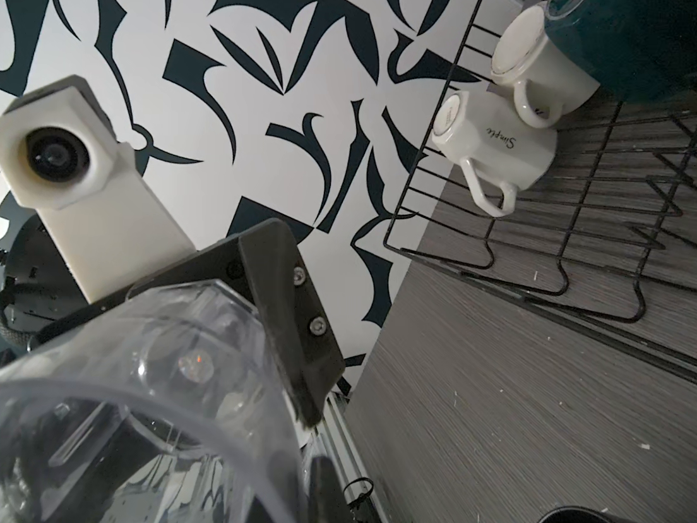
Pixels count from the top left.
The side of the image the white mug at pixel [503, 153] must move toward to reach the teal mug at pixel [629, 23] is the right.
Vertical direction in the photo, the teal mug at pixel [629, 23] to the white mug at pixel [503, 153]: down.
